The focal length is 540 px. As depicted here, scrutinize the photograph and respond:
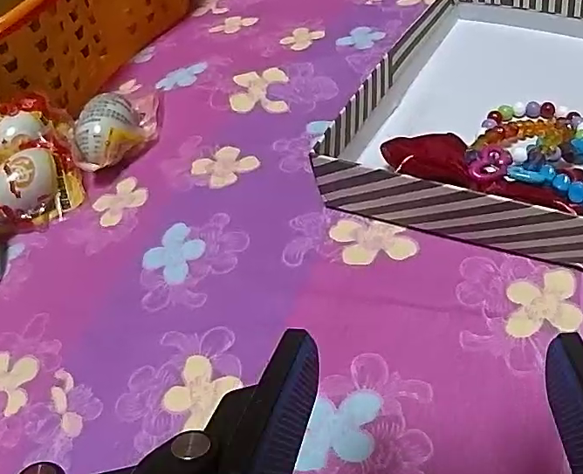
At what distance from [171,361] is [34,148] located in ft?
0.623

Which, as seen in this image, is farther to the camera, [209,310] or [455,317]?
[209,310]

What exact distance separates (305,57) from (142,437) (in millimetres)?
302

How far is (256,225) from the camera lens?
293 millimetres

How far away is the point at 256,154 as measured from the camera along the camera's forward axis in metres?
0.335

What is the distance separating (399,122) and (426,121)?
0.66 inches

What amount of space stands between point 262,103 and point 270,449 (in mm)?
307

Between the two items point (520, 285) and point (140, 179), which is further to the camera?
point (140, 179)

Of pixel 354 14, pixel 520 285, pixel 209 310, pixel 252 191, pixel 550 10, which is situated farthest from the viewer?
pixel 354 14

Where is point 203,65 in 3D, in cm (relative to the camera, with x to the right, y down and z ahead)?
(-7.8, -14.1, 43.4)

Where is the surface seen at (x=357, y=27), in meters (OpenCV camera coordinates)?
(0.050, -0.175, 0.426)

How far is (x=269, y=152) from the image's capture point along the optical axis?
13.14 inches

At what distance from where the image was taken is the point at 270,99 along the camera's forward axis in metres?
0.367

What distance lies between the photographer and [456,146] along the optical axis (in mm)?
269

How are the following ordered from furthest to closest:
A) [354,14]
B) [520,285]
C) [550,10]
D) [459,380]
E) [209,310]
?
[354,14], [550,10], [209,310], [520,285], [459,380]

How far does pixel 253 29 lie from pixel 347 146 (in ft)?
0.764

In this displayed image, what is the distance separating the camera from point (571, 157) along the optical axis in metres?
0.252

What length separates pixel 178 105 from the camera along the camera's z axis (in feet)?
1.280

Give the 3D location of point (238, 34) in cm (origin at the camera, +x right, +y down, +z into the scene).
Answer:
(-5.4, -18.0, 46.4)

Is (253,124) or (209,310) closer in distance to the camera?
(209,310)

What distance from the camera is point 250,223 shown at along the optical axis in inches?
11.62

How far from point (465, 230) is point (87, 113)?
25.7cm

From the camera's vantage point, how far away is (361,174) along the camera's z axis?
25.0 centimetres
